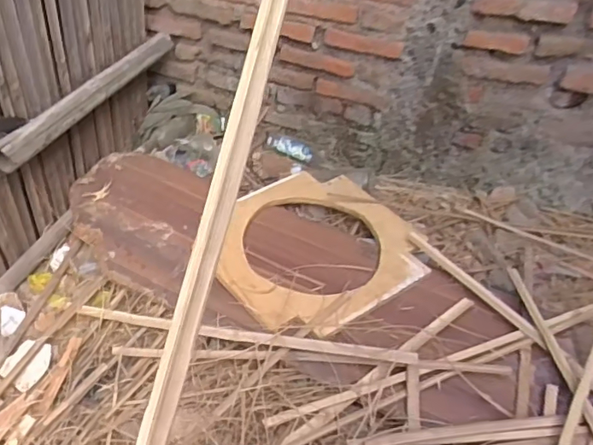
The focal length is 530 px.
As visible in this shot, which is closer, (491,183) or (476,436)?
(476,436)

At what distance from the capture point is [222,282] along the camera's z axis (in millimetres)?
1195

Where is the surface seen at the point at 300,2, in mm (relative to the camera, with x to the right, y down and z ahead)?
(-14, -580, 1555)

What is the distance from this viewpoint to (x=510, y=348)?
1155 millimetres

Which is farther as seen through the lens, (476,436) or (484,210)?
(484,210)

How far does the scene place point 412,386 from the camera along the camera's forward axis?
3.445ft

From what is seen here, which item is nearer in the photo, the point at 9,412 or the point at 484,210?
the point at 9,412

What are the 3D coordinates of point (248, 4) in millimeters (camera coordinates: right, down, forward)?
(-153, -580, 1538)

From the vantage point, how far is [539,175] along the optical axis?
159.1 cm

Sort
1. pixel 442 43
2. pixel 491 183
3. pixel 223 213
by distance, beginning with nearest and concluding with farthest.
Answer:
1. pixel 223 213
2. pixel 442 43
3. pixel 491 183

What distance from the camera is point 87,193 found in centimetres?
134.2

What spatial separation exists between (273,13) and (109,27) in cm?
118.4

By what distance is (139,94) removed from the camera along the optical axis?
1.525 m

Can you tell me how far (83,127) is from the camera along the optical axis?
4.524ft

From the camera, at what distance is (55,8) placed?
1.140 metres

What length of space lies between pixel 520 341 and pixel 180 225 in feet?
2.636

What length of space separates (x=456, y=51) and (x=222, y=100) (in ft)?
2.163

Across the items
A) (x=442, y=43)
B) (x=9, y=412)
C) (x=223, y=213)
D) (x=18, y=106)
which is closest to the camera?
(x=223, y=213)

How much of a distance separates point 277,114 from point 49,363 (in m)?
1.053

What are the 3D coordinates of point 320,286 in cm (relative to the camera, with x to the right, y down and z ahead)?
(4.2, 15.2, 121.8)

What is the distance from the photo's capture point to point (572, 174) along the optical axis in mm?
1574

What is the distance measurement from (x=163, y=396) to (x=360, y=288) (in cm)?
98.7

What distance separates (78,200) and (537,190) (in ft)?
4.057
